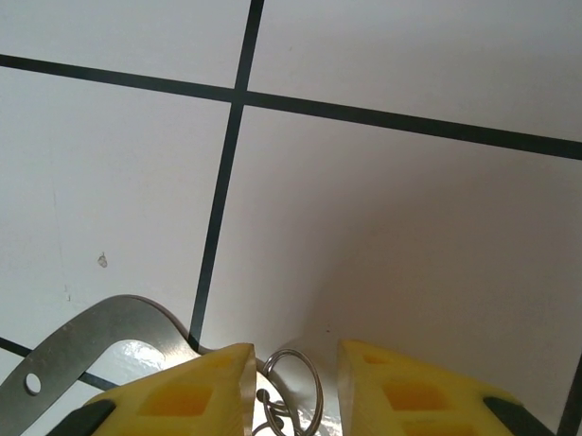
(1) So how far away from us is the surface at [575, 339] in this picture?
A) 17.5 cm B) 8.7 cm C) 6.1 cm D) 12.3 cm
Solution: B)
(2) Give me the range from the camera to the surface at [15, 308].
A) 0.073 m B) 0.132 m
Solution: B)
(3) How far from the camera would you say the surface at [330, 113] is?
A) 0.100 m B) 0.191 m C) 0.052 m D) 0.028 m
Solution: A)
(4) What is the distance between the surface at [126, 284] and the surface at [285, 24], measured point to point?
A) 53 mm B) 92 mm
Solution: B)
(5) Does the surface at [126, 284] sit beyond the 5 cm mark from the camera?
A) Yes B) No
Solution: A)
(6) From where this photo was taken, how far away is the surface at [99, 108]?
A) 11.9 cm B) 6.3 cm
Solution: A)
